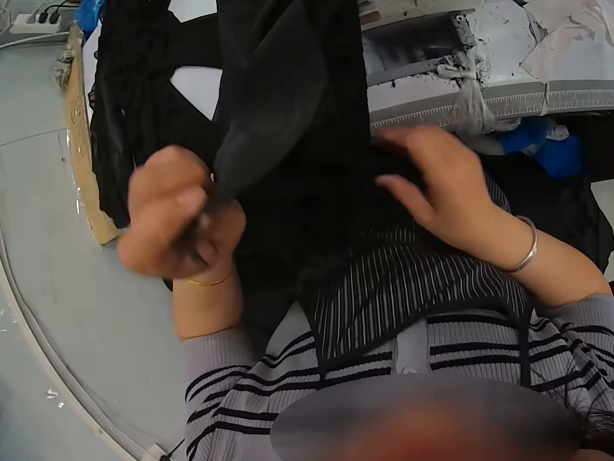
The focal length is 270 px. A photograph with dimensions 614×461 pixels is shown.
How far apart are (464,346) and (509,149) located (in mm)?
811

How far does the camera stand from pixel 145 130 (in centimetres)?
35.5

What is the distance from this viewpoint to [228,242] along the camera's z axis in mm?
163

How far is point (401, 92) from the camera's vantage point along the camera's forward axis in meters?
0.240

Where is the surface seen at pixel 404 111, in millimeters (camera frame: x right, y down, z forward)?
(100, -124, 250)

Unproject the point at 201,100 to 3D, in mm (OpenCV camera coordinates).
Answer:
(-148, -178, 324)

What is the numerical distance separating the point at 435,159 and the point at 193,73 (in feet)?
1.116

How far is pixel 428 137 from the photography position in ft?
0.686

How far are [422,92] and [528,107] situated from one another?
5.11 inches

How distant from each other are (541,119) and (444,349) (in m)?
0.911

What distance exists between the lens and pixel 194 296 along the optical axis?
276 mm

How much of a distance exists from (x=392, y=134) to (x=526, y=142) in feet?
2.560

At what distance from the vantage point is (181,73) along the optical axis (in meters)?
0.325

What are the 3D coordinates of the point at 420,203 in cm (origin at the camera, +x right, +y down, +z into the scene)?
(10.5, -2.5, 23.6)

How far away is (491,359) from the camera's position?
0.146 m

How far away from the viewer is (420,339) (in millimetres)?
180

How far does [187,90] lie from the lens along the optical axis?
328 mm
